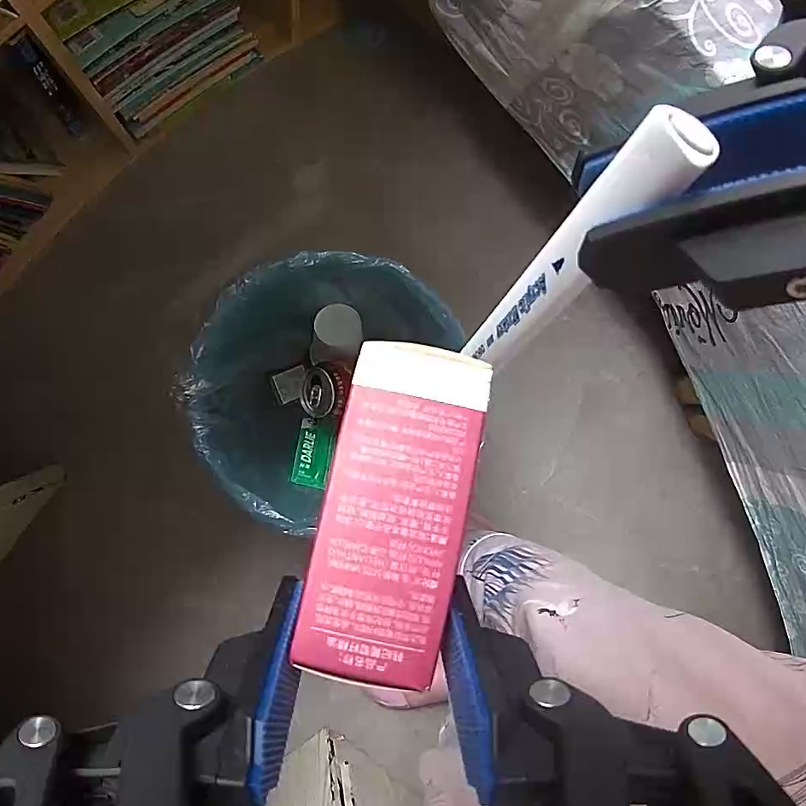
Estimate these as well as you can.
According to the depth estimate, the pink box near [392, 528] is 9.7 cm from the camera.
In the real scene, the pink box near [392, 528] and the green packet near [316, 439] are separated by 49.0 cm, point to point.
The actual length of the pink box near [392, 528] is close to 6.7 cm.
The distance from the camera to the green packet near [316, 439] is 58.1 cm.
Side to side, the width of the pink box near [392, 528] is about 2.7 cm.
